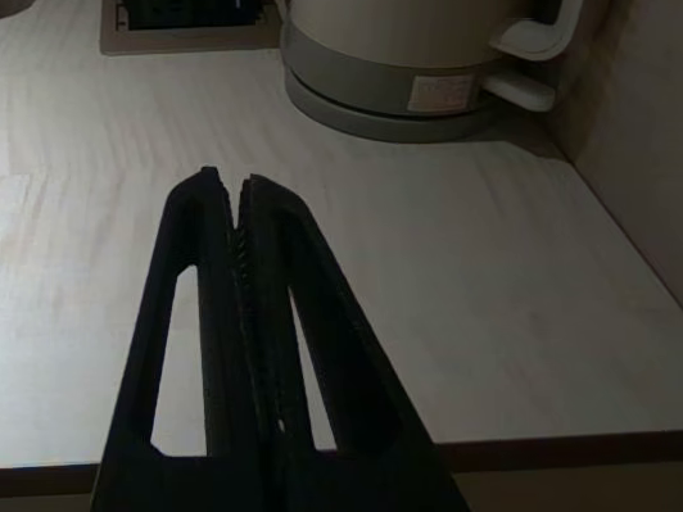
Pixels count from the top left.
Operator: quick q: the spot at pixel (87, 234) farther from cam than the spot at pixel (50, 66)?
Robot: no
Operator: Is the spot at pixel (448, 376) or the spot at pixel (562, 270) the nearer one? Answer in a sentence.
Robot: Between the spot at pixel (562, 270) and the spot at pixel (448, 376), the nearer to the camera turns out to be the spot at pixel (448, 376).
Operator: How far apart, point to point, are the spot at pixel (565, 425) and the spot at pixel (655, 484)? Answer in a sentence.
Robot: The 3D distance between the spot at pixel (565, 425) and the spot at pixel (655, 484) comes to 55 mm.
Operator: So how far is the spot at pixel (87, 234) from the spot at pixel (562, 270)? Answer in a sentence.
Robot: The real-world distance between the spot at pixel (87, 234) and the spot at pixel (562, 270) is approximately 241 mm.
